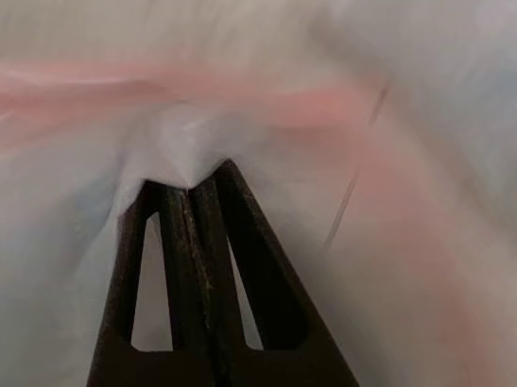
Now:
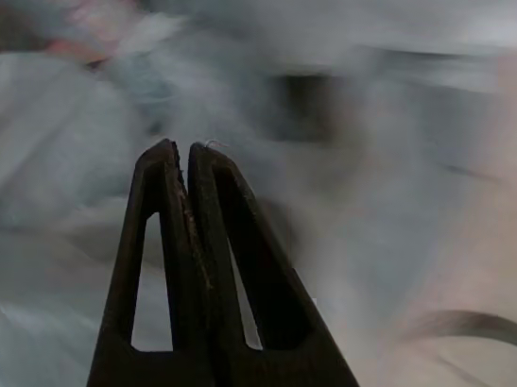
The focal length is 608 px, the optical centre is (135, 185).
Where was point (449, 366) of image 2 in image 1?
out of view
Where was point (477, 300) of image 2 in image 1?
out of view
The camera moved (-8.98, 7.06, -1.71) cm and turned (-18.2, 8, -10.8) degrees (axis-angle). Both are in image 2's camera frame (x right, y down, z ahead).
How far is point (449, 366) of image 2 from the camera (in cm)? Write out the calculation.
Same point in image 1: out of view, so can't triangulate
Depth by eye ≈ 50.4 cm
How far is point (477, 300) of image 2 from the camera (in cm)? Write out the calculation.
Same point in image 1: out of view, so can't triangulate
Depth by eye ≈ 48.3 cm
